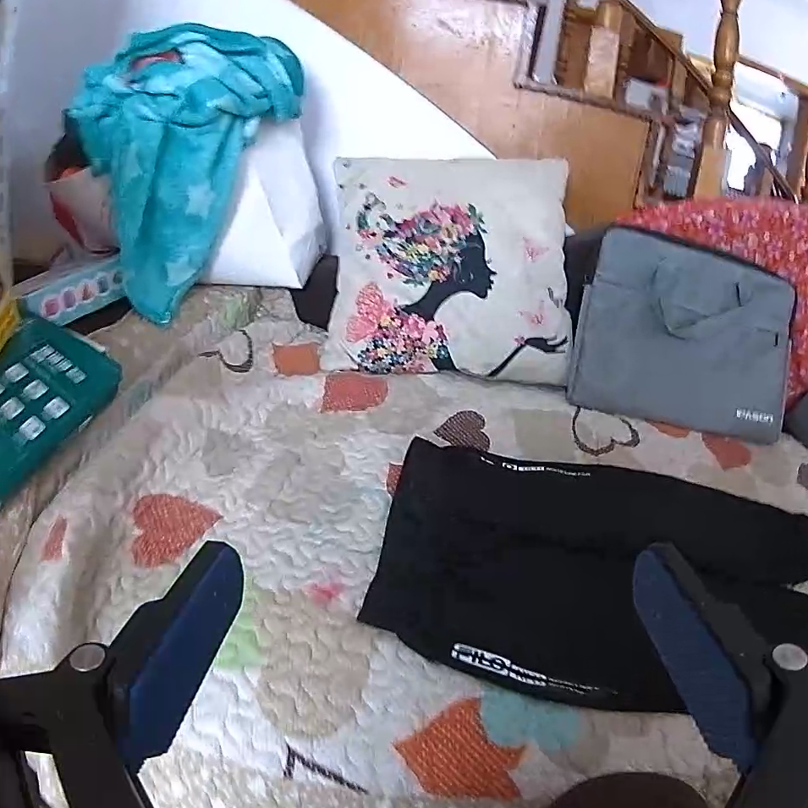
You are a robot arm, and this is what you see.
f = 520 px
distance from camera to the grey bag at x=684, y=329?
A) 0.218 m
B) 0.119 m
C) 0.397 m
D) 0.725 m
D
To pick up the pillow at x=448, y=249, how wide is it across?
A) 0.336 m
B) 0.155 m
A
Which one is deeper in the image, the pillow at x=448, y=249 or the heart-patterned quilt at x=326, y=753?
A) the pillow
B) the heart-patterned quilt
A
